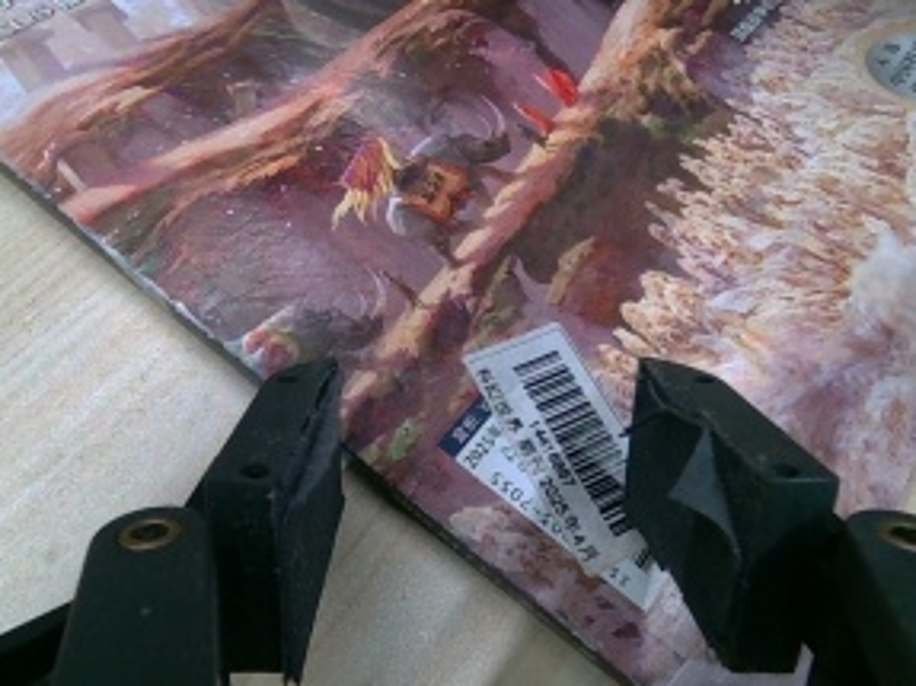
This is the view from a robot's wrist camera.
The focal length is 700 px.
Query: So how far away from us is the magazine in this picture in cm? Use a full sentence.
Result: The distance from the camera to the magazine is 13.3 cm.
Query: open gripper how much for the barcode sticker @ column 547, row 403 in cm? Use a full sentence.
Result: The barcode sticker @ column 547, row 403 is approximately 1.9 cm in width.
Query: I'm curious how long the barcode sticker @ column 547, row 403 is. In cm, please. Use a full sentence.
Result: The length of the barcode sticker @ column 547, row 403 is about 4.0 cm.
